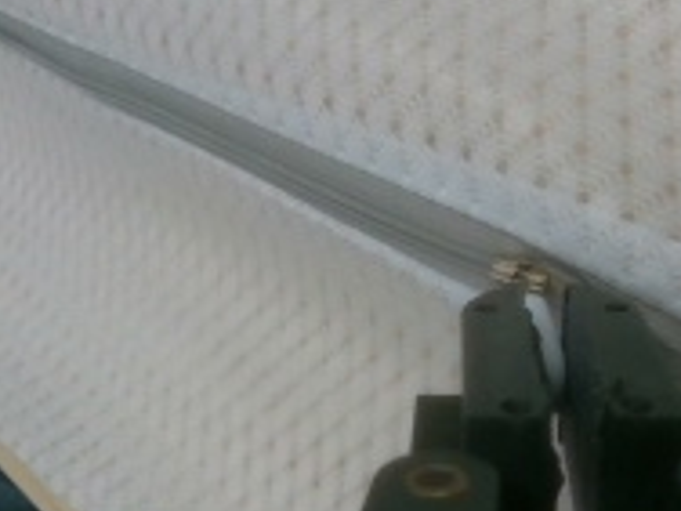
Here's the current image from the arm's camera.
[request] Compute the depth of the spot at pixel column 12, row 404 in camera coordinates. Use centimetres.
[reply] roughly 22.2 cm
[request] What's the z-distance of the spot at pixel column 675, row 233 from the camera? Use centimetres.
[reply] roughly 12.6 cm
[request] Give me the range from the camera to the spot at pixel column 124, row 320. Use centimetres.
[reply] roughly 20.5 cm
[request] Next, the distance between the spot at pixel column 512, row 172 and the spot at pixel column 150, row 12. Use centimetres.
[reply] roughly 11.1 cm
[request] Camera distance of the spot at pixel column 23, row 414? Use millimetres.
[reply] roughly 219 mm
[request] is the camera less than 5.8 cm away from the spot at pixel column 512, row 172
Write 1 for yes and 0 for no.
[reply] 0
